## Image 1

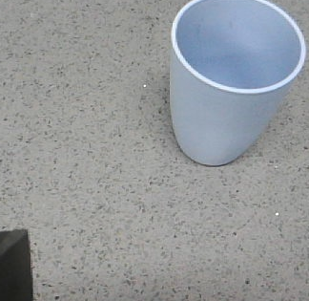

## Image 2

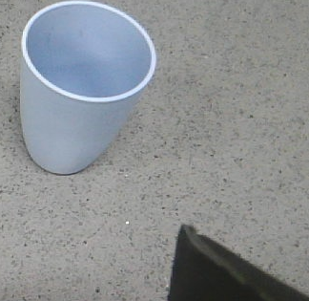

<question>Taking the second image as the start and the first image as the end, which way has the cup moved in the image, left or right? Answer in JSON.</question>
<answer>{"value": "right"}</answer>
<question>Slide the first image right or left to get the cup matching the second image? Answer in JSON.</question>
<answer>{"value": "left"}</answer>
